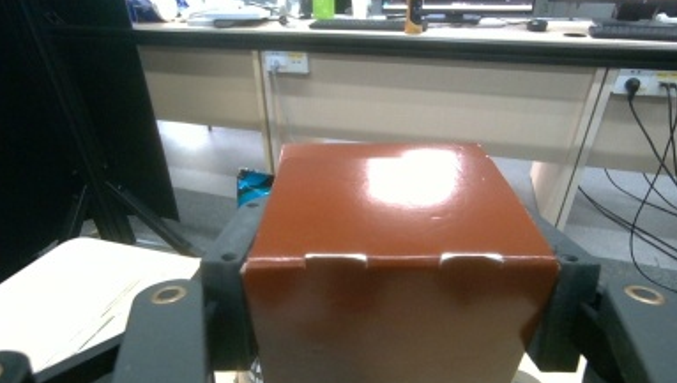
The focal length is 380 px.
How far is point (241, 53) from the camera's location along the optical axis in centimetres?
148.3

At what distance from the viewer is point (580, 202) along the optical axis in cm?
171.4

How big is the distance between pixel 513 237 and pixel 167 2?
1.957 meters

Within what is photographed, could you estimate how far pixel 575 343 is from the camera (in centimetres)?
7.2

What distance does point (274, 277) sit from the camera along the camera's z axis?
6.6 cm

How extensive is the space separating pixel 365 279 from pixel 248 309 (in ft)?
0.076

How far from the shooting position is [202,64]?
1.558 metres

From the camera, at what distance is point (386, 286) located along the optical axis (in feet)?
0.222

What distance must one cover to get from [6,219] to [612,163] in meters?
1.897

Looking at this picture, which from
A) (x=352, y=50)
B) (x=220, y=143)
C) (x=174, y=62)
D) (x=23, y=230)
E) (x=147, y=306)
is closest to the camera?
(x=147, y=306)

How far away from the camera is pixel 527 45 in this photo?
0.798 meters

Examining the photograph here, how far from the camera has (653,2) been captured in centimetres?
130.8

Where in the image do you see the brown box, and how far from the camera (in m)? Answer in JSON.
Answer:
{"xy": [398, 274], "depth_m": 0.066}

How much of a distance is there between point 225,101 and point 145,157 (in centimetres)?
47.1

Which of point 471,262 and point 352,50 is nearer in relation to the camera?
point 471,262

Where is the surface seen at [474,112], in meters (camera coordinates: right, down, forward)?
(0.479, -0.279, 1.346)

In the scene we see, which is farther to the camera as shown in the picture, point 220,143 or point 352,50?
point 220,143

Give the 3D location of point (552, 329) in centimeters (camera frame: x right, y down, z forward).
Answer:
(4.1, 2.7, 7.3)

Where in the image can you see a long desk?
(430, 36)
